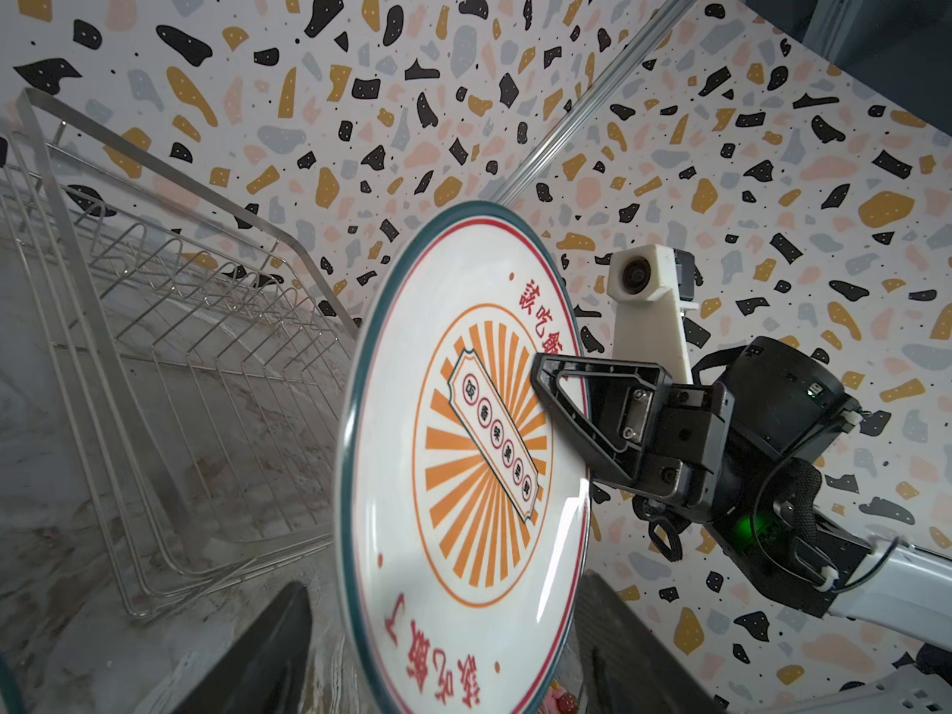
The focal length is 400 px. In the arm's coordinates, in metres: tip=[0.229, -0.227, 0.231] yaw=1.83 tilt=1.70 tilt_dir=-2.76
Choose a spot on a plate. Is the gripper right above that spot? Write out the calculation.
Plate: pixel (459, 482)
Going straight down, the gripper lands at: (392, 643)
Offset right in the image ≈ 0.004 m
Offset up in the image ≈ 0.045 m
Image right, in the arm's axes = (cos(yaw), sin(yaw)) = (cos(1.83), sin(1.83)) = (-0.256, 0.967)
Image up, in the arm's axes = (-sin(yaw), cos(yaw)) = (-0.967, -0.256)
Move = offset right * image right + offset up * image up = 0.004 * (-0.256, 0.967) + 0.045 * (-0.967, -0.256) = (-0.045, -0.008) m
Target = tip + move = (0.229, -0.227) + (-0.045, -0.008) = (0.184, -0.235) m
Distance to move = sqrt((-0.045)^2 + (-0.008)^2) = 0.046 m
Lined up (within 0.02 m)? 0.046 >= 0.02, so no
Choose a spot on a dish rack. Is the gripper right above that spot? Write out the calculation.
Dish rack: pixel (229, 472)
Going straight down, the gripper lands at: (392, 643)
Offset right in the image ≈ -0.061 m
Offset up in the image ≈ 0.239 m
Image right, in the arm's axes = (cos(yaw), sin(yaw)) = (cos(1.83), sin(1.83)) = (-0.256, 0.967)
Image up, in the arm's axes = (-sin(yaw), cos(yaw)) = (-0.967, -0.256)
Move = offset right * image right + offset up * image up = -0.061 * (-0.256, 0.967) + 0.239 * (-0.967, -0.256) = (-0.215, -0.120) m
Target = tip + move = (0.229, -0.227) + (-0.215, -0.120) = (0.014, -0.347) m
Distance to move = sqrt((-0.215)^2 + (-0.120)^2) = 0.246 m
Lined up (within 0.02 m)? 0.246 >= 0.02, so no
